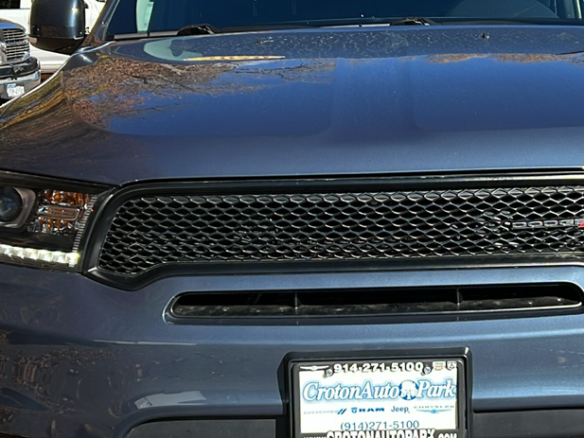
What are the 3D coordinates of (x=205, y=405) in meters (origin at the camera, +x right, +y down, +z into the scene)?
(-0.17, 0.37, 2.72)

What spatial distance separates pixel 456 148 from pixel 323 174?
278 mm

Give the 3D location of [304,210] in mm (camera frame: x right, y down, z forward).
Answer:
(25, -17, 2781)

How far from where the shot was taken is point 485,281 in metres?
2.69

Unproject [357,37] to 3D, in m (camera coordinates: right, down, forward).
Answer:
(0.18, -0.51, 3.81)

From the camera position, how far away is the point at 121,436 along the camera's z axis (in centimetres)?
280

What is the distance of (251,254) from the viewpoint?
2779mm

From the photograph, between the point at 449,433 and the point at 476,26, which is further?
the point at 476,26

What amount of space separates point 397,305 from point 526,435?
1.21 feet

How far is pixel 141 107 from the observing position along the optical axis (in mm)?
3135

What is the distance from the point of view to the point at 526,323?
2666mm

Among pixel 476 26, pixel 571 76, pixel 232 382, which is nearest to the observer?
pixel 232 382

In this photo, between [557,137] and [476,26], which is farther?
[476,26]

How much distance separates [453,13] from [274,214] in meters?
1.64

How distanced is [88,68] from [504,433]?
5.54ft

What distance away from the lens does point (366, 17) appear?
165 inches

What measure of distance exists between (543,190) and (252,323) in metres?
0.64

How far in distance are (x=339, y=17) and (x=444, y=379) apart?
1800mm

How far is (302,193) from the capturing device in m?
2.77

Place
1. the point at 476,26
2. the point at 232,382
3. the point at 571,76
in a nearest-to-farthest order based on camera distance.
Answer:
the point at 232,382
the point at 571,76
the point at 476,26

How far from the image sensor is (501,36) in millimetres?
3776

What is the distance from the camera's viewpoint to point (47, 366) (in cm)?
283
